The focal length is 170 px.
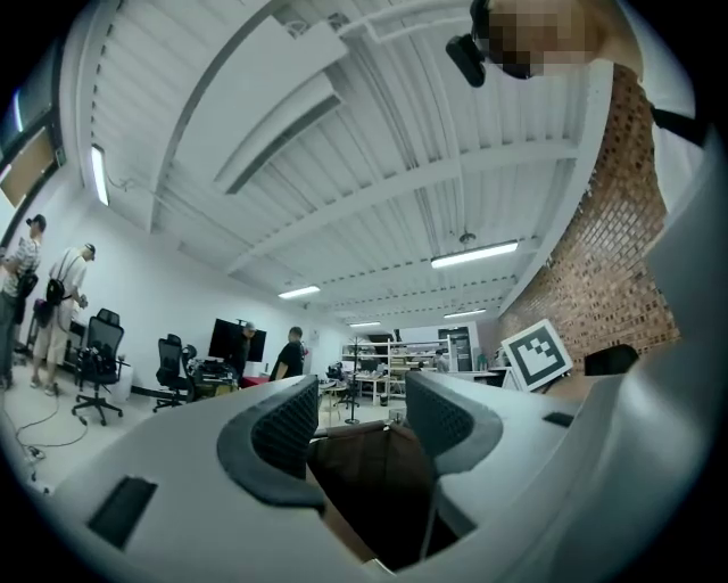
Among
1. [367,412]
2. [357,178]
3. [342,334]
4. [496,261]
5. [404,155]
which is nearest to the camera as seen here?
[404,155]

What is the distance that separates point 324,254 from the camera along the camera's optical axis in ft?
9.940

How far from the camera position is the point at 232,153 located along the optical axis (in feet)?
3.249

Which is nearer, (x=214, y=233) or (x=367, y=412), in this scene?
(x=214, y=233)

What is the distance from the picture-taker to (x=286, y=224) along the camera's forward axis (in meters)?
2.294

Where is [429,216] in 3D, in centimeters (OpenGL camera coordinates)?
(86.9, 94.5, -208.3)

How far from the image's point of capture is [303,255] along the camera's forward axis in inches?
120.23

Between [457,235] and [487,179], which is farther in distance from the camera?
[457,235]

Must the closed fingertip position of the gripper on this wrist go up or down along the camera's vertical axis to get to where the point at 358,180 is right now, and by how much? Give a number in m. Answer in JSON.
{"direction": "up", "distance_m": 1.213}

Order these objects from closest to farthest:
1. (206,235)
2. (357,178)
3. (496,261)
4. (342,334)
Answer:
(357,178)
(206,235)
(496,261)
(342,334)

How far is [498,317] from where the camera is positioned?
488.3 centimetres

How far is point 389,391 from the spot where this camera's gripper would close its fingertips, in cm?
591.6

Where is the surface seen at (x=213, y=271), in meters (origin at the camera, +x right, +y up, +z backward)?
(-3.366, 0.383, -3.129)

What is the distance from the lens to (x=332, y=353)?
5.662m

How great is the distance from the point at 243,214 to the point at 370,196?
182.7 cm

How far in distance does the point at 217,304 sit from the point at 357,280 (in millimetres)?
3207

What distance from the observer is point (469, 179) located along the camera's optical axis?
1492 mm

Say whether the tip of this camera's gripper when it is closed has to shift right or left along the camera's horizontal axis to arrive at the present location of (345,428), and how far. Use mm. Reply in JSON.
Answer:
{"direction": "left", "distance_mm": 53}

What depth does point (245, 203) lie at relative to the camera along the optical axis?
187.8 centimetres

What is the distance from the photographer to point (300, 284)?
4208 mm

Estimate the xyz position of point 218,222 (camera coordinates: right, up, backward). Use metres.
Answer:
(-2.277, 1.044, -2.143)

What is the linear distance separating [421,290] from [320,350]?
3.653 metres

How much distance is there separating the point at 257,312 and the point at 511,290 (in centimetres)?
666.9

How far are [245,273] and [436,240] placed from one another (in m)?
4.169

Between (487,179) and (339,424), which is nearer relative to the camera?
(487,179)

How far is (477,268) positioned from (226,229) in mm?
4671

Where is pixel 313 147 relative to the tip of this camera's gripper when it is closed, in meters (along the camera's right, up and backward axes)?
(-0.476, 1.380, -1.202)
